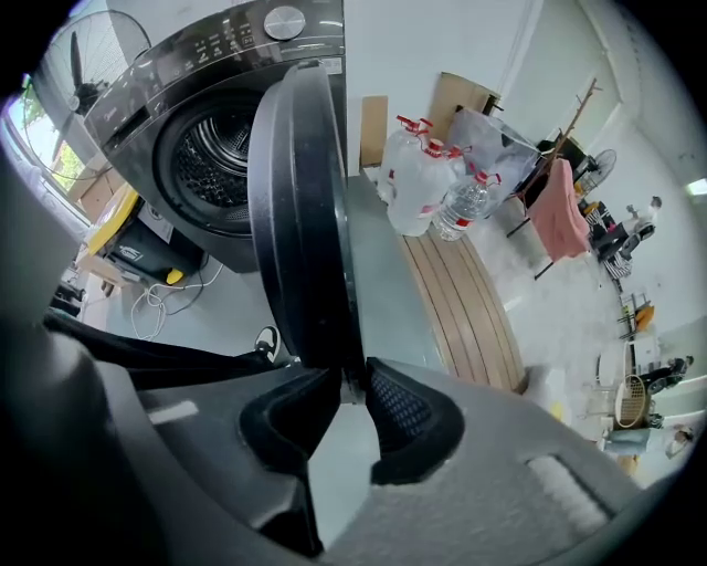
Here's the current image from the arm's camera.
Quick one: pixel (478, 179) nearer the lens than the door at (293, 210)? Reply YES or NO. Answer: NO
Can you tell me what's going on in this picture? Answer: A gripper reaches toward the open door of a dark front-loading washing machine in a cluttered room, with large clear plastic bottles on a slatted wooden surface nearby.
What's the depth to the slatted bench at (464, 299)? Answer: Approximately 860 mm.
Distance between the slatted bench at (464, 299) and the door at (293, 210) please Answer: Straight line: 1046 mm.
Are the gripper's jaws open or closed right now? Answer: The jaws look mostly closed, with their tips close together.
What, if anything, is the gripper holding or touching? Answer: The edge of the washing machine door
